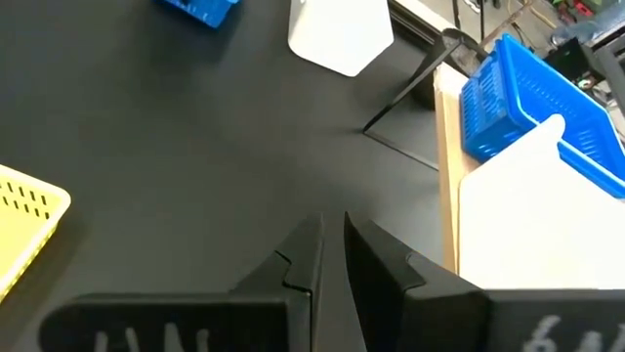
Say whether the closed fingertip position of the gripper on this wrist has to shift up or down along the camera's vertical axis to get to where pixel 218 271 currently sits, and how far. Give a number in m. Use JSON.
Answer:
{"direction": "down", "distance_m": 0.068}

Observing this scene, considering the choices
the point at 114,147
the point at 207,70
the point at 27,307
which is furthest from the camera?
the point at 207,70

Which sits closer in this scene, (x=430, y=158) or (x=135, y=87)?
(x=135, y=87)

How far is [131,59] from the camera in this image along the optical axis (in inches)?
13.70

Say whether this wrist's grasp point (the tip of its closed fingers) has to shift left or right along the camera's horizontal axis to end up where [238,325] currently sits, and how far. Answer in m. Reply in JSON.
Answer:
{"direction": "left", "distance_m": 0.019}

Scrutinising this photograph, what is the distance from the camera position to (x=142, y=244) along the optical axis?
0.892ft

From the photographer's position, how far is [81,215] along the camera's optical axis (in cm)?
26.1

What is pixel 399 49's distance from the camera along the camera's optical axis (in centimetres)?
62.2

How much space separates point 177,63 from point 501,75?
0.34 meters

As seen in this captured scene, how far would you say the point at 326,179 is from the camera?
0.40 metres

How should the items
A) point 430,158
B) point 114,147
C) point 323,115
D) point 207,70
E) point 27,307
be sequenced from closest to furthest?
point 27,307, point 114,147, point 207,70, point 323,115, point 430,158

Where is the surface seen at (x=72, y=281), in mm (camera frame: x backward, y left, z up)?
(-240, 182, -80)

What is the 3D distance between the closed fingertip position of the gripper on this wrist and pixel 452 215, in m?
0.18

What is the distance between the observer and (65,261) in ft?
0.80

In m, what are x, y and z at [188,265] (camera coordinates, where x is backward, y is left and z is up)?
(-0.281, 0.108, -0.079)

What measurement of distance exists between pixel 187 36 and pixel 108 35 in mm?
87

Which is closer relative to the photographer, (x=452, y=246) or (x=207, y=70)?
(x=452, y=246)

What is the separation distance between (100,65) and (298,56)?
10.10 inches

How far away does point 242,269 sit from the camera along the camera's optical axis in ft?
0.98

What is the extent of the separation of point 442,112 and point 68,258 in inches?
13.84

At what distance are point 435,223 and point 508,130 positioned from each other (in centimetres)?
21.4

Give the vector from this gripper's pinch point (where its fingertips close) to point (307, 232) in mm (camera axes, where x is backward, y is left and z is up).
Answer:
(22, 12, 3)

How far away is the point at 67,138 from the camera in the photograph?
0.928 ft

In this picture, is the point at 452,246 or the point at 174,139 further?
the point at 174,139

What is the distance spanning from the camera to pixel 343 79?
499 millimetres

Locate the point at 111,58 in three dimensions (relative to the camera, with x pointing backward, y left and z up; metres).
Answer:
(-0.338, 0.214, 0.126)

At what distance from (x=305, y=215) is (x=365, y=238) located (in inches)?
10.86
